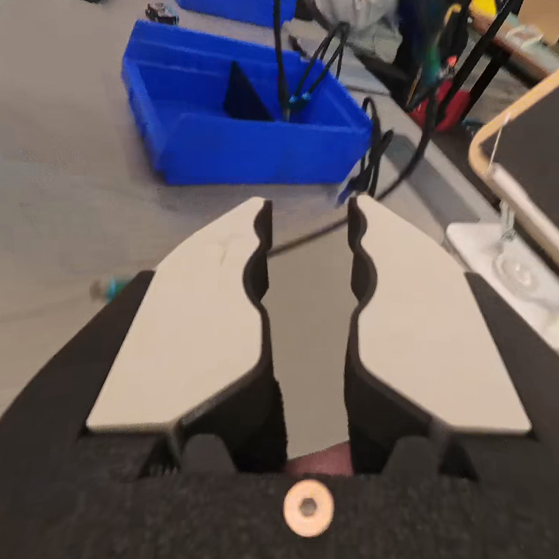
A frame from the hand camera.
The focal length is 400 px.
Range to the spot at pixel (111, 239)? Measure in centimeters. approx. 40.2 cm
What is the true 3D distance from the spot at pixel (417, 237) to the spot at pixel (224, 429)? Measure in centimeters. approx. 6.5 cm
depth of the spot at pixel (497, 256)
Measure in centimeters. approx. 60.7 cm
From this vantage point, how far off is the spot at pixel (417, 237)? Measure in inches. approx. 4.0 in
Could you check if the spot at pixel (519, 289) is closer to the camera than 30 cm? no
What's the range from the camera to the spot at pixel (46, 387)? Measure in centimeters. approx. 7.4 cm
